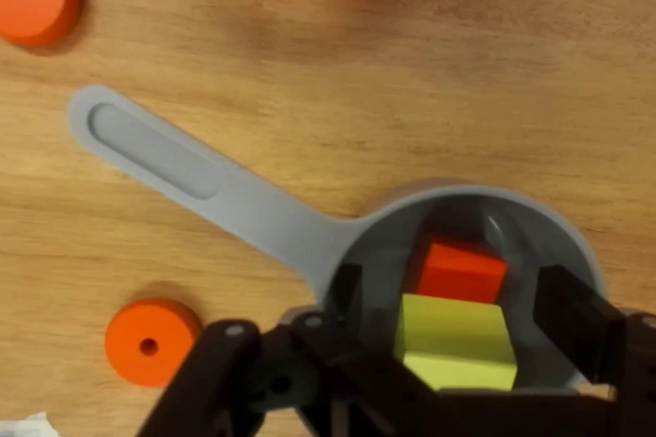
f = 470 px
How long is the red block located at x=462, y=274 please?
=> Approximately 29 mm.
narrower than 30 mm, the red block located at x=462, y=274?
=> Yes.
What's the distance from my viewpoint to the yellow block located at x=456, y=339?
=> Approximately 151 mm.
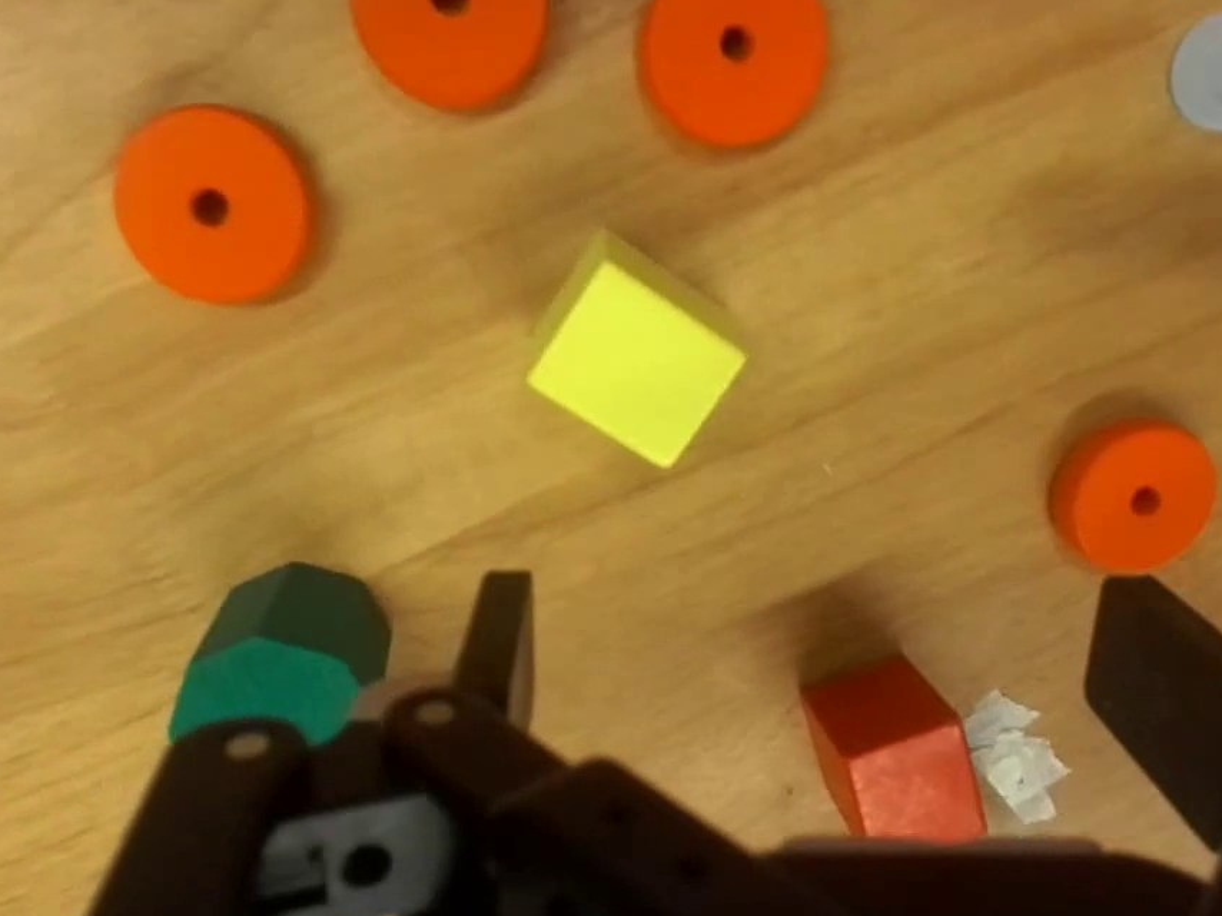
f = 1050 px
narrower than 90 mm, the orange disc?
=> Yes.
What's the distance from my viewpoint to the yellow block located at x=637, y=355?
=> Approximately 199 mm.
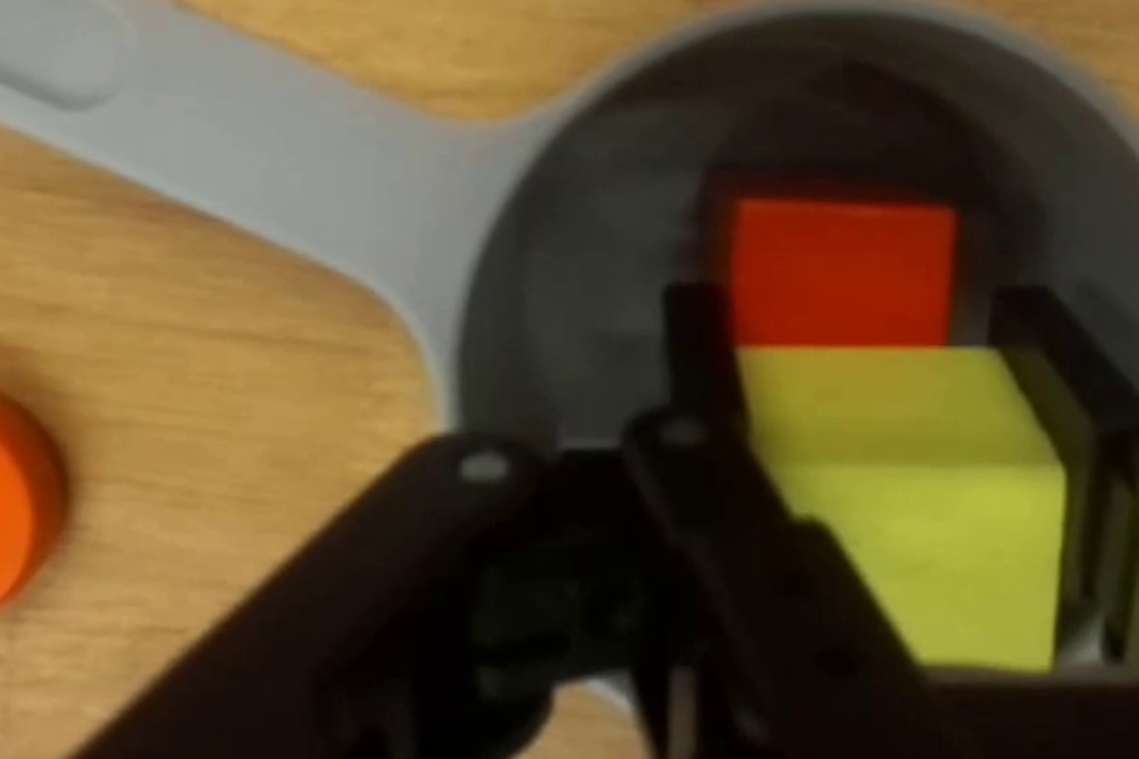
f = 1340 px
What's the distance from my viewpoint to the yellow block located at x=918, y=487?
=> Approximately 140 mm.
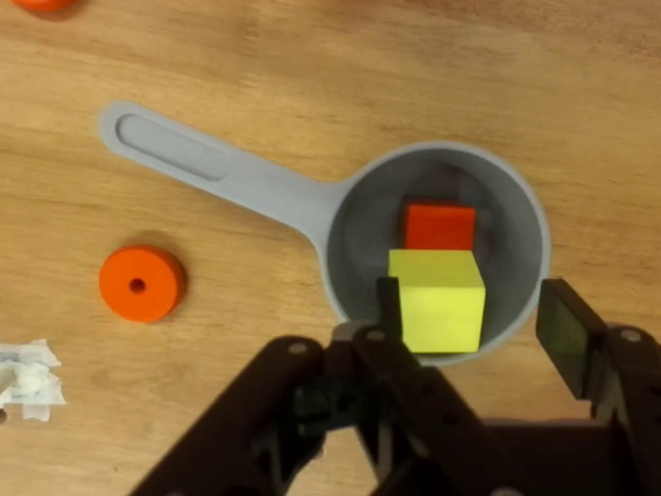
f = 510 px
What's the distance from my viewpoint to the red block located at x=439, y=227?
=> Approximately 208 mm.
